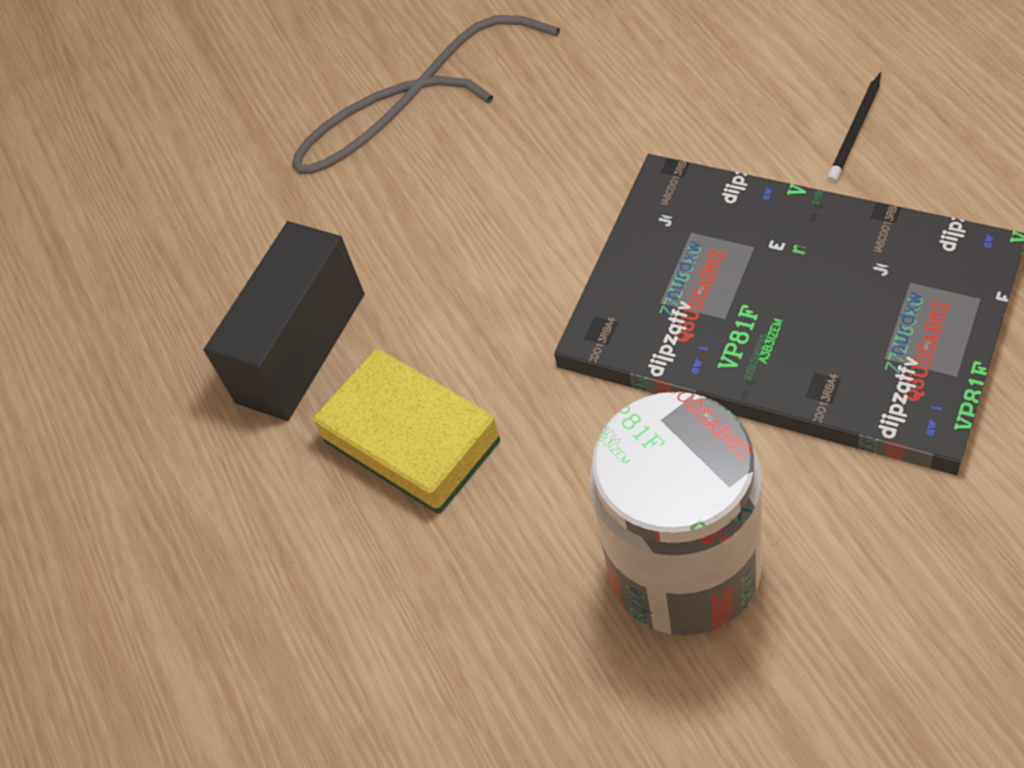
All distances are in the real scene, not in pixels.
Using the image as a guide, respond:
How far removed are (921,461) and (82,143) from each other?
649 mm

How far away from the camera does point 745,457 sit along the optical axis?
0.673 m

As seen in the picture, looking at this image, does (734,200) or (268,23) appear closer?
(734,200)

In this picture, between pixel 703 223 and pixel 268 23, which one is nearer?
pixel 703 223

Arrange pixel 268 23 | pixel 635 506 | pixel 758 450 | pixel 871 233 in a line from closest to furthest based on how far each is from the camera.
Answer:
pixel 635 506
pixel 758 450
pixel 871 233
pixel 268 23

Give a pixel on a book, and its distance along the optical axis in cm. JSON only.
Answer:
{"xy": [798, 308], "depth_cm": 84.7}

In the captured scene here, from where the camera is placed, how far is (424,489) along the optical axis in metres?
0.804

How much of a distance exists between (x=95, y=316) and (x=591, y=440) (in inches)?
14.14

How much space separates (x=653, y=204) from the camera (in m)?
0.908

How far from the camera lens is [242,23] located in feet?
3.573

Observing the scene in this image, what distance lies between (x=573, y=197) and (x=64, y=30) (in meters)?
0.464

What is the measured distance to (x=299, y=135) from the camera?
1.013 meters

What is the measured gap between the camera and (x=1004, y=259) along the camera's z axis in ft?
2.767

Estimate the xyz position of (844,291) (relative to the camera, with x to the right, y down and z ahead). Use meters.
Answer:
(0.203, -0.056, 0.848)

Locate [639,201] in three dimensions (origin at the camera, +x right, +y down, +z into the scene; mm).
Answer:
(83, -119, 911)

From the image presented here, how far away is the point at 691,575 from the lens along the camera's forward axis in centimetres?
69.2

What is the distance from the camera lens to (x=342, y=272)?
0.886 m

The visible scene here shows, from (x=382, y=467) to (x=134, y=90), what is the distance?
423 mm
